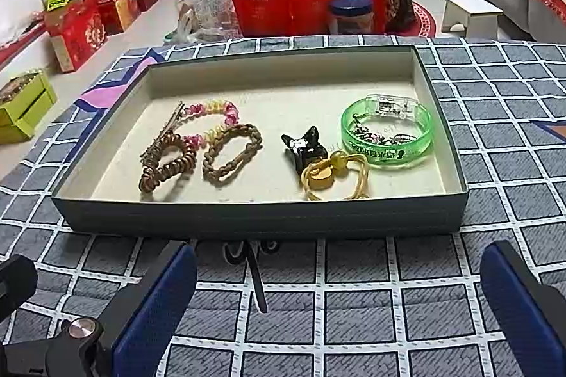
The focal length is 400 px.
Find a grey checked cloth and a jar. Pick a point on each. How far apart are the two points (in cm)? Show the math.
Grey checked cloth: at (387, 329), depth ~ 19.0 cm
Jar: at (352, 16), depth ~ 75.2 cm
Offset in the image plane ~ 34.5 cm
Depth offset = 75.2 - 19.0 = 56.2 cm
Straight-line distance = sqrt(offset in the image plane**2 + depth offset**2) = sqrt(34.5**2 + 56.2**2) = 65.9 cm
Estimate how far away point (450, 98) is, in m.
0.36
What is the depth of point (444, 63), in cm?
42.2
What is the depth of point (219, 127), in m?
0.33
